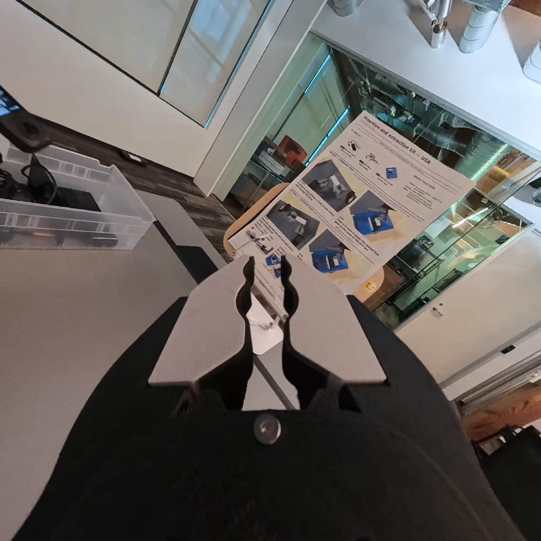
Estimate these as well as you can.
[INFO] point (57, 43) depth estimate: 1.82 m.
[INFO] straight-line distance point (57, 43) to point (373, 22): 2.97 m.
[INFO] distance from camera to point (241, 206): 4.21 m.
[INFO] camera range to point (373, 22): 2.41 m.
